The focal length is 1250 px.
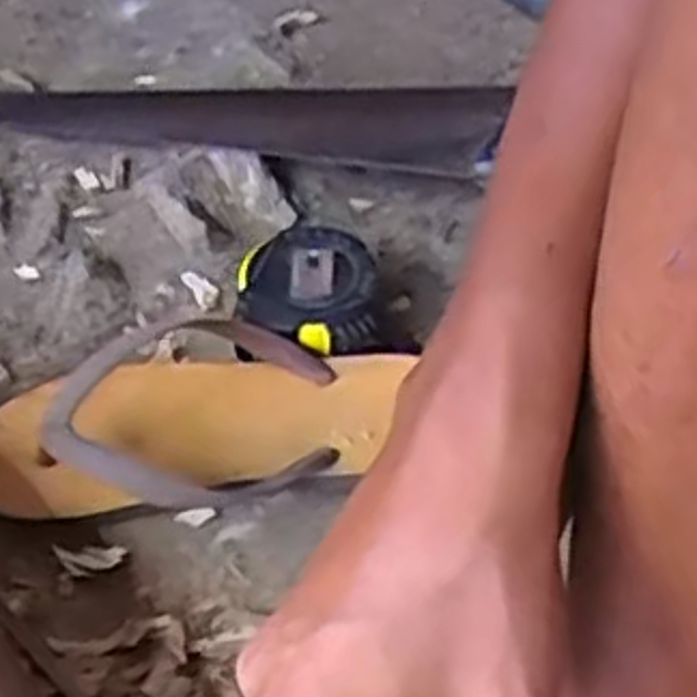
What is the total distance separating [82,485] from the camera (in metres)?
0.615

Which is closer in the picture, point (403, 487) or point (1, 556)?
point (403, 487)

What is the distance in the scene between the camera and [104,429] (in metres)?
0.647

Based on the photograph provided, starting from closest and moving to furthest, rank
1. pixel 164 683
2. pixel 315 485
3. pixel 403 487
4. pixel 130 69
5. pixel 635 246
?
pixel 635 246 < pixel 403 487 < pixel 164 683 < pixel 315 485 < pixel 130 69

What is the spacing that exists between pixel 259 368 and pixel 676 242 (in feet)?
1.360

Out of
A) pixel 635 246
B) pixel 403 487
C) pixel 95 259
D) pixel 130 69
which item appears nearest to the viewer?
pixel 635 246

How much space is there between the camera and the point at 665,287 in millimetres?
277

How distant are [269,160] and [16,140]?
18.1cm

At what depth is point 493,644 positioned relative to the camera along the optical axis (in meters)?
0.290

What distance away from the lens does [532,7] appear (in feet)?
2.965

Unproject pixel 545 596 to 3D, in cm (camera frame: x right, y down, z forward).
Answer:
(4.7, 5.9, 29.6)

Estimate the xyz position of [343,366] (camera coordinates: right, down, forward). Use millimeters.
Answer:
(-3, 10, 660)

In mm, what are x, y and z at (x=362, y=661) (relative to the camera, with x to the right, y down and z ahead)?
(3, 74, 293)

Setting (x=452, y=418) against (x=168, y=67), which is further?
(x=168, y=67)

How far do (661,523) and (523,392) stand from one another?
0.055 m

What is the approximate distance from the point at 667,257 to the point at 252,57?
65.0 cm

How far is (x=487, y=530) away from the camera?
0.966ft

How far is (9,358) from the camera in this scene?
0.692 metres

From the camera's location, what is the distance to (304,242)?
0.687 meters

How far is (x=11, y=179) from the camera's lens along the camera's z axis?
2.629ft

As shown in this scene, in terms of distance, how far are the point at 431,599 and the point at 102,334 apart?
1.461ft

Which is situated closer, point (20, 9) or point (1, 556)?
point (1, 556)

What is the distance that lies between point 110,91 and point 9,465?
1.084ft
